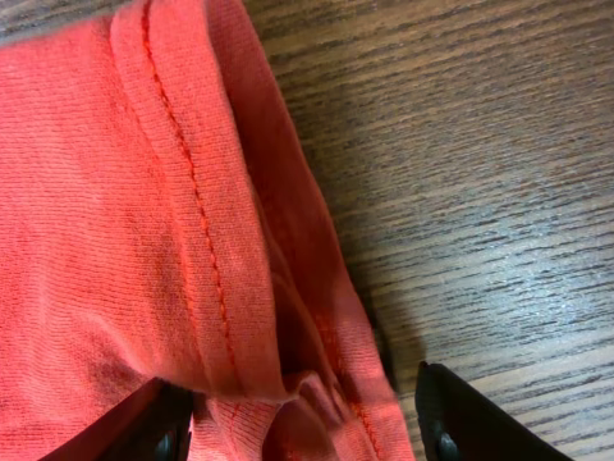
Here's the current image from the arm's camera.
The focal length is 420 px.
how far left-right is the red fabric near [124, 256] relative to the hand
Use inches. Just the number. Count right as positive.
-1.4

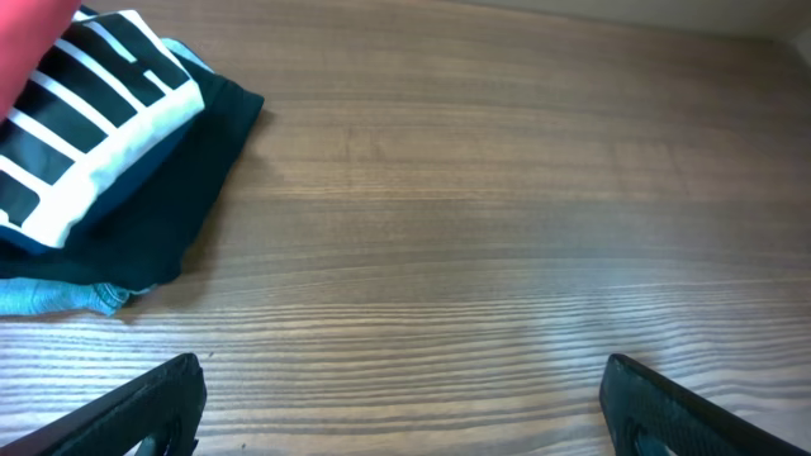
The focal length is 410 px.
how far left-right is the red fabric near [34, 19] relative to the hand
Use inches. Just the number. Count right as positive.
-8.9

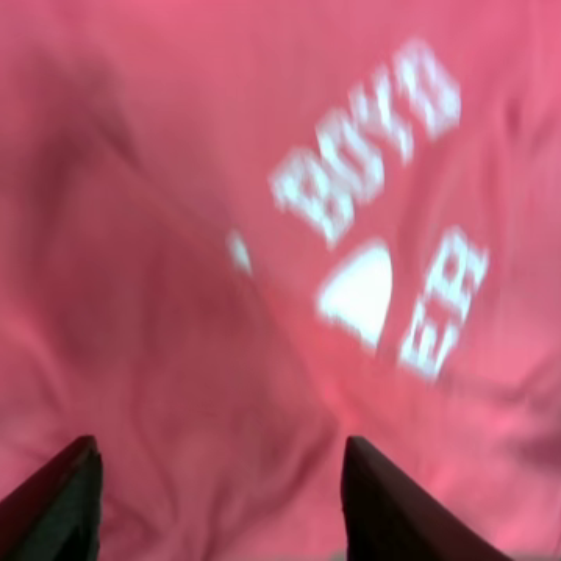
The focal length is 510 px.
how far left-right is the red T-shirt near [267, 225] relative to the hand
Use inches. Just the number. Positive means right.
0.7

